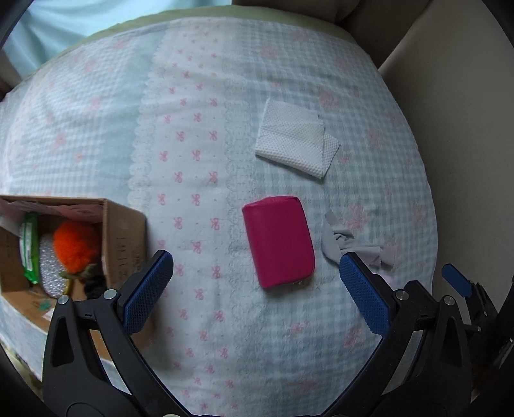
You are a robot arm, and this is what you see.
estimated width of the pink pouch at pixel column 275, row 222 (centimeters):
7.0
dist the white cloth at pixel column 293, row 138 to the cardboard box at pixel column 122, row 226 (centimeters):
24.3
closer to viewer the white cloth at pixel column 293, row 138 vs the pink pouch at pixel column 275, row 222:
pink pouch
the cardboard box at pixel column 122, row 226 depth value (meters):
0.163
